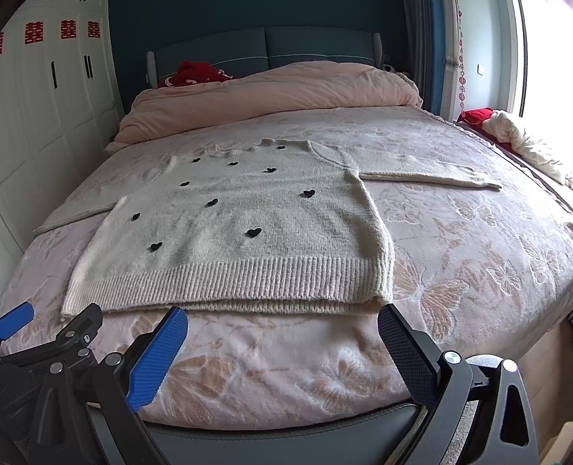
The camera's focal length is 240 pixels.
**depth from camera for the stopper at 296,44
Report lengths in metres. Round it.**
No stopper in view, so I can't say.

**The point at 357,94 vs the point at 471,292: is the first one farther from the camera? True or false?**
True.

